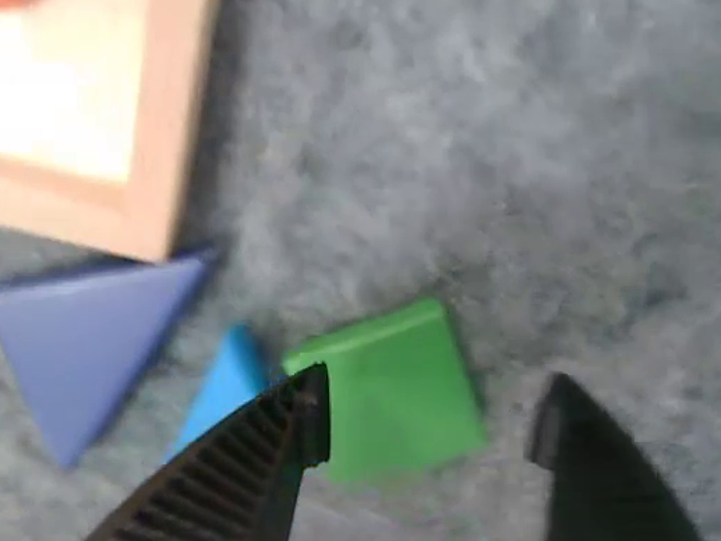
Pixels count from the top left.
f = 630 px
Estimate the camera's range to point (636,359). Use mm. Number only.
Answer: 136
Estimate the distance from the camera to the adjacent light-blue triangle at (221,398). Use mm. Number only.
Answer: 131
Determine whether point (378,269) is positioned at a distance of less than 270 millimetres from the camera.
Answer: Yes
Estimate depth: point (9,417). Use mm. Number only.
Answer: 146
I'd like the distance from the camera to point (324,21). Use mm. Number only.
Answer: 111
Please give distance of point (9,417) from point (636,359). Use mm. Number only.
Answer: 141
